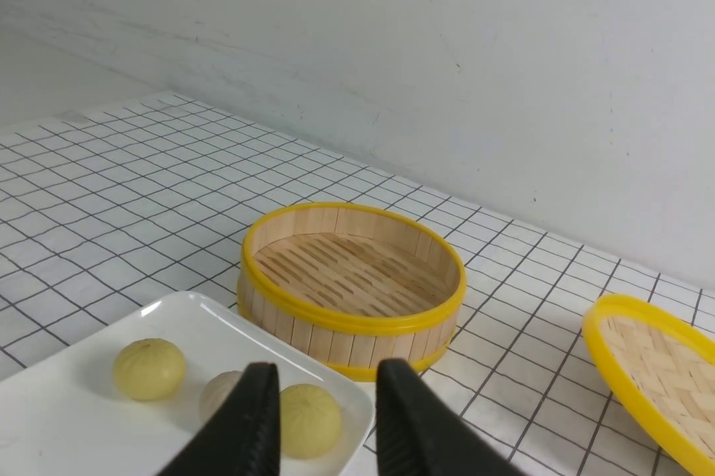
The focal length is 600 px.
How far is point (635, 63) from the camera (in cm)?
70.7
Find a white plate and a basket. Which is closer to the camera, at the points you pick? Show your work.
White plate: at (50, 425), depth ~ 44.6 cm
Basket: at (353, 282), depth ~ 61.3 cm
Comparison: 44.6 < 61.3
Closer to the camera: white plate
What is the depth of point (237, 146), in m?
1.009
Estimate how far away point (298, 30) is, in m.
0.977
